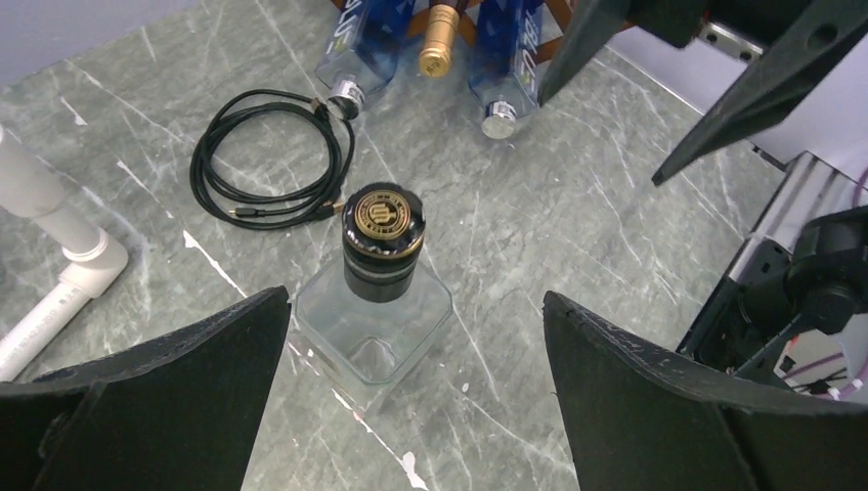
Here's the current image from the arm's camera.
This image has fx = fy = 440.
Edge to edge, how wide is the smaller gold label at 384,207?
Roughly 1.8 centimeters.

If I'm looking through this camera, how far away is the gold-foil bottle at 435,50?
Its depth is about 38.3 centimeters.

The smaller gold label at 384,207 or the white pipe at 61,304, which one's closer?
That would be the smaller gold label.

